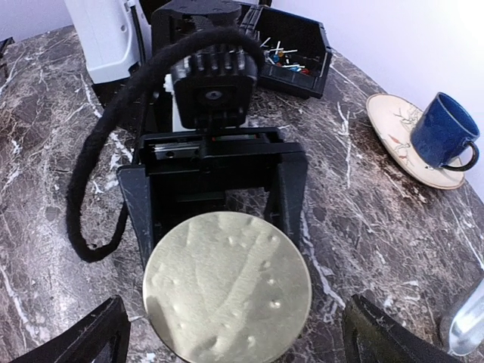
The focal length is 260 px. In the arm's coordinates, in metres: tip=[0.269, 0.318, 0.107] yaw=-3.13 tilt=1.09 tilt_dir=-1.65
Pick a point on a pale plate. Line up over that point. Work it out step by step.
Pale plate: pixel (228, 281)
Spot straight below the gripper: (229, 317)
Error right in the image ≈ -0.001 m
Error up in the image ≈ 0.017 m
Image right, in the arm's axes = (cos(yaw), sin(yaw)) = (cos(-3.13), sin(-3.13)) = (-1.000, -0.012)
Image up, in the arm's axes = (-sin(yaw), cos(yaw)) = (0.012, -1.000)
Move = error right × image right + error up × image up = -0.001 × (-1.000, -0.012) + 0.017 × (0.012, -1.000) = (0.001, -0.017) m
Target = tip + move = (0.269, 0.318) + (0.001, -0.017) = (0.270, 0.301) m
Length of the move = √(0.001² + (-0.017)²) = 0.017 m
Lined up before moving (within 0.02 m)? 0.017 < 0.02, so yes
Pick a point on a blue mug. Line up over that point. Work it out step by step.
Blue mug: pixel (446, 130)
Spot straight below the gripper: (229, 317)
Error right in the image ≈ 0.290 m
Error up in the image ≈ 0.197 m
Image right, in the arm's axes = (cos(yaw), sin(yaw)) = (cos(-3.13), sin(-3.13)) = (-1.000, -0.012)
Image up, in the arm's axes = (-sin(yaw), cos(yaw)) = (0.012, -1.000)
Move = error right × image right + error up × image up = 0.290 × (-1.000, -0.012) + 0.197 × (0.012, -1.000) = (-0.288, -0.200) m
Target = tip + move = (0.269, 0.318) + (-0.288, -0.200) = (-0.019, 0.118) m
Length of the move = √((-0.288)² + (-0.200)²) = 0.351 m
Lined up before moving (within 0.02 m)? 0.351 ≥ 0.02, so no
